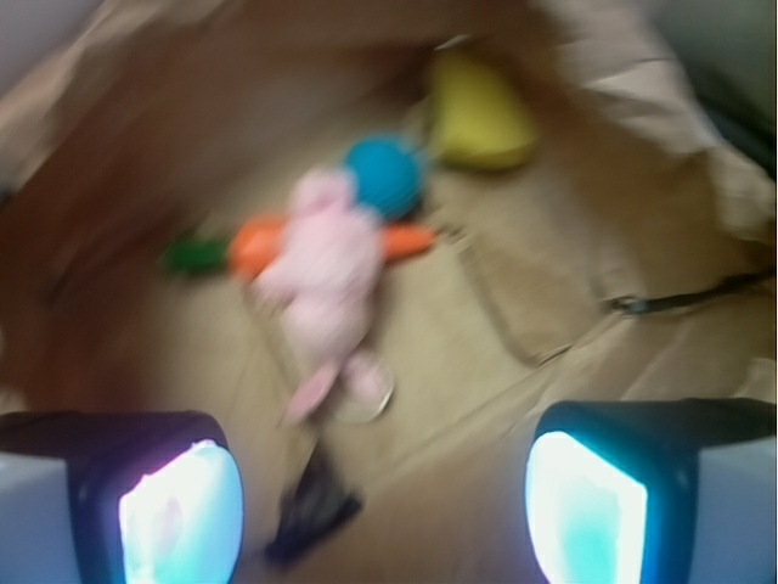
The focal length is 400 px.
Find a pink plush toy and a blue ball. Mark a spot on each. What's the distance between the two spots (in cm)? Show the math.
Pink plush toy: at (326, 274), depth ≈ 15.3 cm
Blue ball: at (383, 177), depth ≈ 17.7 cm
Gap in the image plane ≈ 5.0 cm
Depth gap = 17.7 - 15.3 = 2.4 cm
Total distance = √(gap in the image plane² + depth gap²) = √(5.0² + 2.4²) = 5.5 cm
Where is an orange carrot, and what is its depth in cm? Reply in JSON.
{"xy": [263, 243], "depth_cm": 18.2}
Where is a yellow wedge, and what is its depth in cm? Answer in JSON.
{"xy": [479, 116], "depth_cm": 18.1}
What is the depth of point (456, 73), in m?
0.180
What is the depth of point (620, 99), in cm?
11.6
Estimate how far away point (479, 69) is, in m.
0.180
